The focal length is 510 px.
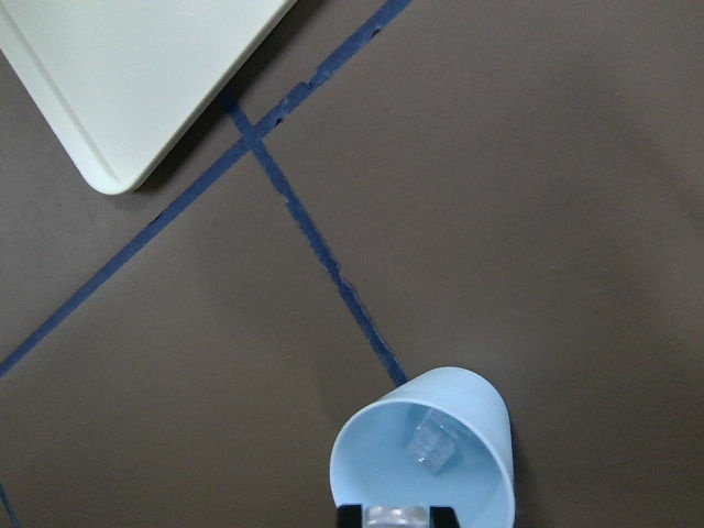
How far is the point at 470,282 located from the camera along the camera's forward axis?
10.73 inches

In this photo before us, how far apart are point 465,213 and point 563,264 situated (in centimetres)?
5.5

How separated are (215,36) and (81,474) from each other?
1.151ft

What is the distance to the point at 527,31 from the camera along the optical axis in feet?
0.820

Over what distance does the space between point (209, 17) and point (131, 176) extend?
0.387ft

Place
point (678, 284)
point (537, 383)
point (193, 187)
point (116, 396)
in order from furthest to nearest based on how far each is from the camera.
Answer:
point (116, 396) > point (193, 187) > point (537, 383) > point (678, 284)

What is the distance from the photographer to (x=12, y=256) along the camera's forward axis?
16.37 inches

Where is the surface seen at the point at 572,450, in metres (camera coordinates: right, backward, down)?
(0.112, -0.260, 0.096)

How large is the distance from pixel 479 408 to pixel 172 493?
26.1 centimetres

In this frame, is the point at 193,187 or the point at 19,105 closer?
the point at 193,187

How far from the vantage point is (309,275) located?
0.310 m

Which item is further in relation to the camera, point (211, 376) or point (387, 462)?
point (211, 376)

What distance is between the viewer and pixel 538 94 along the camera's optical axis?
251mm

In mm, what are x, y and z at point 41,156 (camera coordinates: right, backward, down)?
(-241, -391, -82)

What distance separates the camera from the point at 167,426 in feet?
1.204

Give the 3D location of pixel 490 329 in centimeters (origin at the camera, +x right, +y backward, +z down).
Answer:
(7.3, -27.1, 3.6)

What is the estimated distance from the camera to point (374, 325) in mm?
296

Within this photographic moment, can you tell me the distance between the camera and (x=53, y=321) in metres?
0.404

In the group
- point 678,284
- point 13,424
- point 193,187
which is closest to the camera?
point 678,284

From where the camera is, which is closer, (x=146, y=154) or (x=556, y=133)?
(x=556, y=133)

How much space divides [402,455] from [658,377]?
0.130 m

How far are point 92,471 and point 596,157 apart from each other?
42.0 cm

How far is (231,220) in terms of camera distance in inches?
12.93
